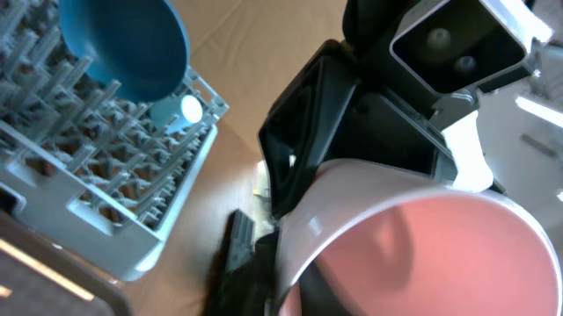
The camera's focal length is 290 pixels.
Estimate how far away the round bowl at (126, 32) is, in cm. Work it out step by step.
Physical span ≈ 18.7 cm
Opposite edges: (70, 50), (188, 50)
Span in pixels = 188 − 70 = 118 px
Distance = focal length × physical span / span in pixels = 290 × 18.7 / 118 = 46.0 cm
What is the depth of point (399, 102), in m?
0.152
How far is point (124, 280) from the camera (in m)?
0.389
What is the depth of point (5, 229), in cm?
31.4
